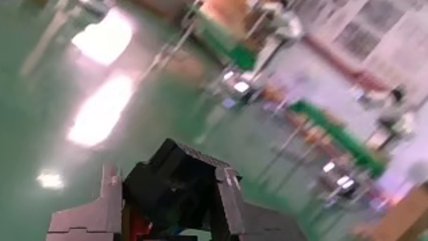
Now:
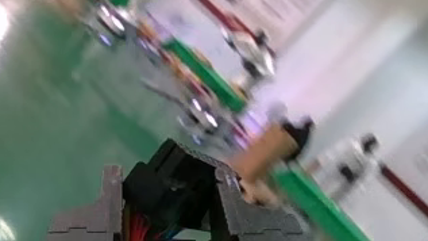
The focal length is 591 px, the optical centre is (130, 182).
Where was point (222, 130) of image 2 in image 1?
[357, 193]
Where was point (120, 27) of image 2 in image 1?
[244, 91]
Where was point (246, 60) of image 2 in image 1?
[381, 117]
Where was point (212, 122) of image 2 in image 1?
[346, 184]
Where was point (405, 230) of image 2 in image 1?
out of view
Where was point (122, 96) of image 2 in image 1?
[251, 162]
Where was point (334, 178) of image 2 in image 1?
out of view
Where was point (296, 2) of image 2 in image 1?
out of view
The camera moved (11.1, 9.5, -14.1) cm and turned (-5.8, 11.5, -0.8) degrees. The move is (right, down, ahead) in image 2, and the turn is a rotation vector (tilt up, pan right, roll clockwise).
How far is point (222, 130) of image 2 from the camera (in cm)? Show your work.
Same point in image 1: (357, 193)
Lens distortion: small
Corrected for the turn = (357, 193) rotated by (5.8, -11.5, 0.8) degrees = (230, 136)
Parallax in x = 230 - 222 = 8 px, too small to triangulate
Estimated depth ~ 787.6 cm
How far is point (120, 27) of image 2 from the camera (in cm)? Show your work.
Same point in image 1: (244, 91)
Lens distortion: small
Corrected for the turn = (244, 91) rotated by (5.8, -11.5, 0.8) degrees = (127, 31)
Parallax in x = 127 - 120 = 7 px, too small to triangulate
Estimated depth ~ 843.5 cm
